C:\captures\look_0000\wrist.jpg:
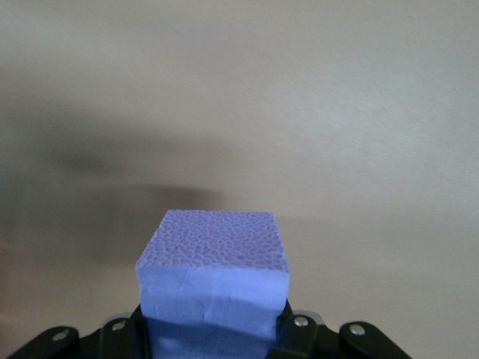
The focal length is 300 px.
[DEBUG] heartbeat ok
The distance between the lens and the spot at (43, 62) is 0.232 m.
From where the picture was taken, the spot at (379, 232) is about 0.257 m away.
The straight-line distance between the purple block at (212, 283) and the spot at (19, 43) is 0.246 m.
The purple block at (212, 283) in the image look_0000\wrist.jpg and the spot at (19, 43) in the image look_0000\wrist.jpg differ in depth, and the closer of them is the purple block at (212, 283) in the image look_0000\wrist.jpg.
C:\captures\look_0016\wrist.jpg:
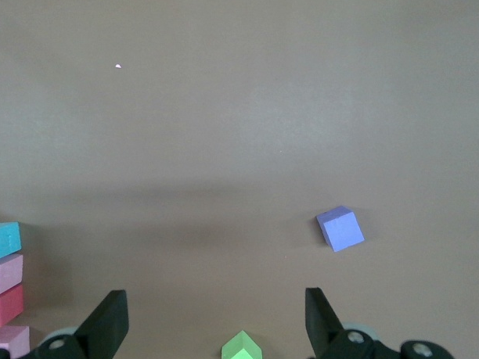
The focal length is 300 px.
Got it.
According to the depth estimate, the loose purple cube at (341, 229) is 0.549 m from the camera.
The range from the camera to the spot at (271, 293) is 0.626 m.
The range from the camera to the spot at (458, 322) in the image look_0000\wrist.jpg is 0.272 m.
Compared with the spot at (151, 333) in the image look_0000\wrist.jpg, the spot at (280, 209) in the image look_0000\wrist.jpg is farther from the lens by 0.140 m.
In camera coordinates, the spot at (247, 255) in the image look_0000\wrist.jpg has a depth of 0.118 m.
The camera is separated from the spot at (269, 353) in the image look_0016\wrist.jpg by 0.641 m.
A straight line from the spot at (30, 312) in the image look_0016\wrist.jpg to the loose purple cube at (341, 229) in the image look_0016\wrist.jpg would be 0.673 m long.
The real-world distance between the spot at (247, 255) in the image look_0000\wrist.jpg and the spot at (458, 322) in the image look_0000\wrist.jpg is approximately 0.267 m.
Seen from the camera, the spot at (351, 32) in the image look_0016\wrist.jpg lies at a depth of 0.567 m.
